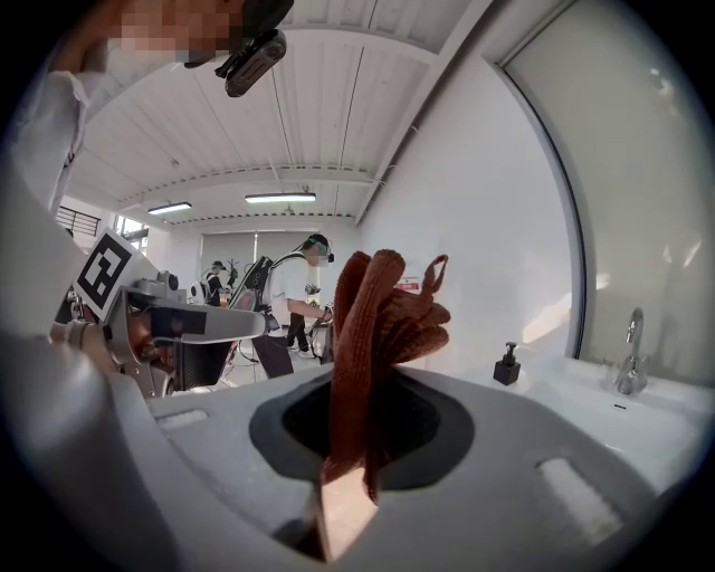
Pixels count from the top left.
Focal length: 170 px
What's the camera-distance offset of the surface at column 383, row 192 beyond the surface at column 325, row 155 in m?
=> The surface at column 383, row 192 sits 0.46 meters further back.
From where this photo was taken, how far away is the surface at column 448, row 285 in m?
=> Approximately 1.14 meters.
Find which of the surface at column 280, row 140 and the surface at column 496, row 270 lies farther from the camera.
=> The surface at column 280, row 140 is more distant.
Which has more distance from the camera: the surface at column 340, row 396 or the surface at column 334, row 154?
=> The surface at column 334, row 154 is more distant.
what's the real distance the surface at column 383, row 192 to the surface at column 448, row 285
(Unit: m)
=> The distance is about 2.01 meters.
